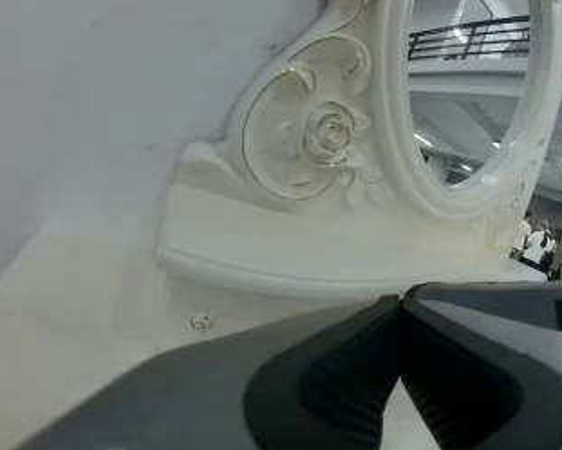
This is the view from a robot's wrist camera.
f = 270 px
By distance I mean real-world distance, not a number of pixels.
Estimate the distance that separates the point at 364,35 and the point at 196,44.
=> 0.175 m
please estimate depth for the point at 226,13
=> 0.238 m
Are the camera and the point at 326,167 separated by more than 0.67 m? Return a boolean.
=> false
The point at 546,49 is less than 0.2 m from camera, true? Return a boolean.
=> false
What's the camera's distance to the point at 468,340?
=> 0.066 m
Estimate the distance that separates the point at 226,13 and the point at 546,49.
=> 0.697 m
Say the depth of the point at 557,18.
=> 0.288 m
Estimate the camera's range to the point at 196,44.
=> 0.245 m
